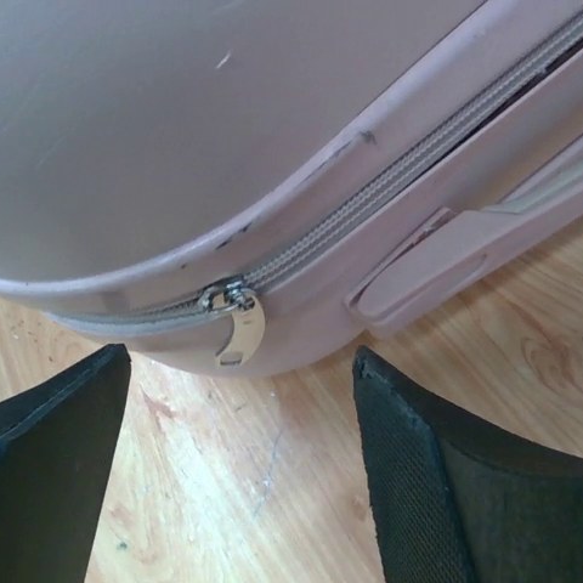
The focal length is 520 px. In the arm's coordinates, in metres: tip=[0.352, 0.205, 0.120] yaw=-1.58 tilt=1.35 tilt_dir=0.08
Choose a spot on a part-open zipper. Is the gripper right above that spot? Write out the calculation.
Part-open zipper: at (230, 298)
Going straight down, the gripper lands at: (235, 357)
Gap right in the picture ≈ 0.008 m
Gap up in the picture ≈ 0.007 m
Picture right, in the arm's axes = (cos(yaw), sin(yaw)) = (cos(-1.58), sin(-1.58)) = (-0.009, -1.000)
Picture up, in the arm's axes = (-sin(yaw), cos(yaw)) = (1.000, -0.009)
Move = gap right × picture right + gap up × picture up = 0.008 × (-0.009, -1.000) + 0.007 × (1.000, -0.009) = (0.007, -0.008) m
Target = tip + move = (0.352, 0.205) + (0.007, -0.008) = (0.359, 0.197) m
Distance to move = √(0.007² + (-0.008)²) = 0.011 m
Lined up (within 0.02 m)? 0.011 < 0.02, so yes
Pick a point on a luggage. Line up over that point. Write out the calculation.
Luggage: at (224, 176)
Going straight down, the gripper lands at: (235, 357)
Gap right in the picture ≈ 0.020 m (measured parallel to the ground, though from here the point appears left of the landing spot)
Gap up in the picture ≈ 0.016 m
Picture right, in the arm's axes = (cos(yaw), sin(yaw)) = (cos(-1.58), sin(-1.58)) = (-0.009, -1.000)
Picture up, in the arm's axes = (-sin(yaw), cos(yaw)) = (1.000, -0.009)
Move = gap right × picture right + gap up × picture up = 0.020 × (-0.009, -1.000) + 0.016 × (1.000, -0.009) = (0.016, -0.020) m
Target = tip + move = (0.352, 0.205) + (0.016, -0.020) = (0.368, 0.185) m
Distance to move = √(0.016² + (-0.020)²) = 0.026 m
Lined up before the move (within 0.02 m)? 0.026 ≥ 0.02, so no
